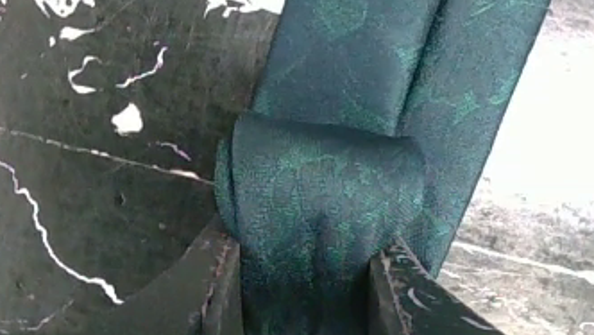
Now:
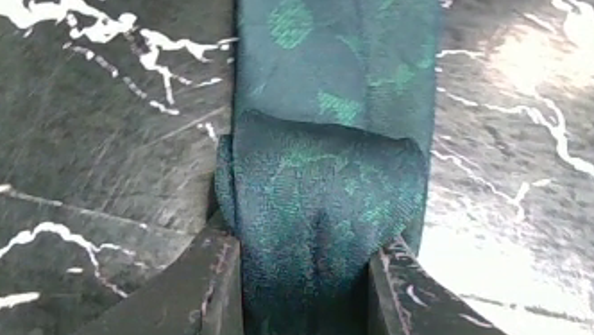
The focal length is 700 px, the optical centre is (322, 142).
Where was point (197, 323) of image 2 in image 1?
on the gripper
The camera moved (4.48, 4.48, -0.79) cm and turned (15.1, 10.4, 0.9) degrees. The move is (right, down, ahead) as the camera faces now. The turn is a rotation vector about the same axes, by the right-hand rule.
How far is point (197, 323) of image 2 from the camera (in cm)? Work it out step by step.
In image 1: it moves with the camera, so can't triangulate
Depth by eye ≈ 8.6 cm
